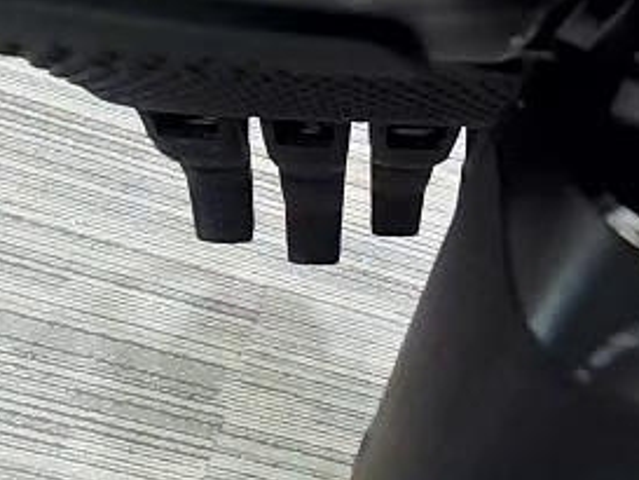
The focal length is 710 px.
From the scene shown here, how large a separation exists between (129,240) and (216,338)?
112mm

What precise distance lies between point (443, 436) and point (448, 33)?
41 millimetres

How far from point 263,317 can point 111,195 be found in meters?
0.168

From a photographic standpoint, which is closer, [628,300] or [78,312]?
[628,300]

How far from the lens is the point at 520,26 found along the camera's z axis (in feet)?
0.207

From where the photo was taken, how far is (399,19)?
0.062 meters

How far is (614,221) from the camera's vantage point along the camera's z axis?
0.182 feet

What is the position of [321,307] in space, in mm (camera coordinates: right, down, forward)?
(3, 59, 622)

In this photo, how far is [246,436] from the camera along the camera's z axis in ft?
1.940

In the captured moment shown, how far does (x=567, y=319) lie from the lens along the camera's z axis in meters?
0.059

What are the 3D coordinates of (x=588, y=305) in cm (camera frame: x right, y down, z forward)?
(2.3, 0.6, 5.8)

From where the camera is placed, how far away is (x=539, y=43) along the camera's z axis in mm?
65

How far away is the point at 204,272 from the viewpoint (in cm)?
62.6

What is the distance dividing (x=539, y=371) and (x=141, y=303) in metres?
0.579

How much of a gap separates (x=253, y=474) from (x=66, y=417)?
15.3 cm

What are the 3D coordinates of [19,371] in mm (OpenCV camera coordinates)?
(-232, 103, 590)

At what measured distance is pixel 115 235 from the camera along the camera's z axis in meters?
0.628

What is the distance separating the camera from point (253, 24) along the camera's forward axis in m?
0.062

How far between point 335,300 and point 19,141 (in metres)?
0.300
